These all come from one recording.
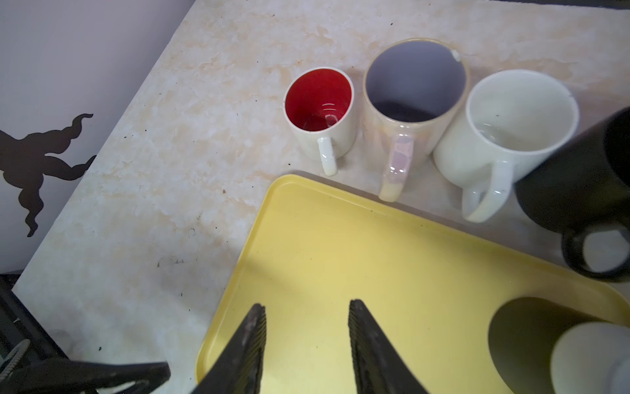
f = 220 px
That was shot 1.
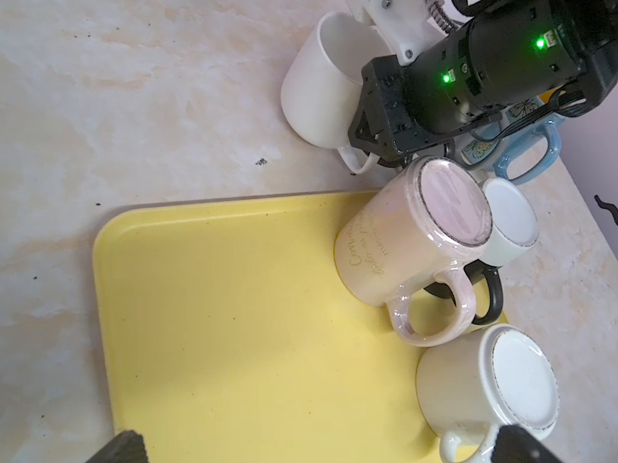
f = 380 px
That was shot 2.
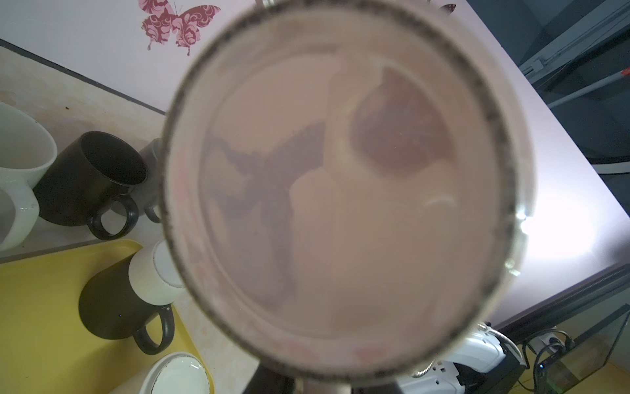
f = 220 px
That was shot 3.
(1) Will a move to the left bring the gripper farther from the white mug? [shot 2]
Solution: Yes.
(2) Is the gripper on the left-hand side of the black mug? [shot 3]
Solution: No.
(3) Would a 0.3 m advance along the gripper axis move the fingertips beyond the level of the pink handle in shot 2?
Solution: Yes.
